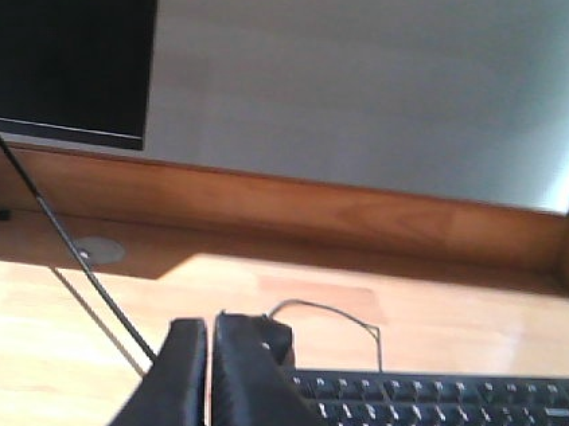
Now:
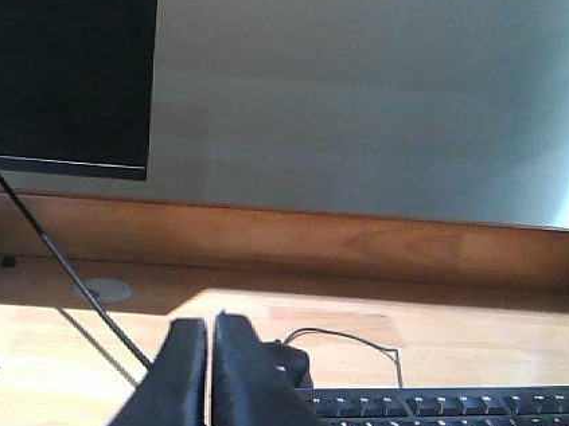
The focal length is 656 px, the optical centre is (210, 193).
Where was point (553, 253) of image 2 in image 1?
[541, 235]
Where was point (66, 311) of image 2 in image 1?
[59, 270]
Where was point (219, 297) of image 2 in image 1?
[210, 263]
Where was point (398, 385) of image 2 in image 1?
[378, 365]
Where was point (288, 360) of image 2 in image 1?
[272, 337]
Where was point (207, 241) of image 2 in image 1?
[201, 204]
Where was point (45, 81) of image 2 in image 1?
[45, 44]
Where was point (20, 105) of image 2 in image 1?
[19, 68]
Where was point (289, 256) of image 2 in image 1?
[282, 223]
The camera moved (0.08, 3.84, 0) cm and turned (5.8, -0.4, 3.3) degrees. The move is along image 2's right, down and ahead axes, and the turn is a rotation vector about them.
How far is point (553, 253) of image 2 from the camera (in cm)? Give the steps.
In image 1: (541, 235)
Lens distortion: small
With the camera's turn undone = (541, 235) rotated by (-5.8, 0.4, -3.3) degrees = (554, 283)
Parallax in y = 283 - 253 = 30 px
Pixels from centre = 283 - 193 = 90 px
Depth = (focal length × move down - pixels from centre × move ahead) / parallax = (656 × 3.84 - 90 × 0) / 30 = (2519.04 - 0) / 30 = 2519.04 / 30 = 84.0 cm
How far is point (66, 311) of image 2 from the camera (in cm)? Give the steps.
In image 1: (59, 270)
Lens distortion: small
With the camera's turn undone = (59, 270) rotated by (-5.8, 0.4, -3.3) degrees = (68, 347)
Parallax in y = 347 - 311 = 36 px
Pixels from centre = 347 - 193 = 154 px
Depth = (focal length × move down - pixels from centre × move ahead) / parallax = (656 × 3.84 - 154 × 0) / 36 = (2519.04 - 0) / 36 = 2519.04 / 36 = 70.0 cm
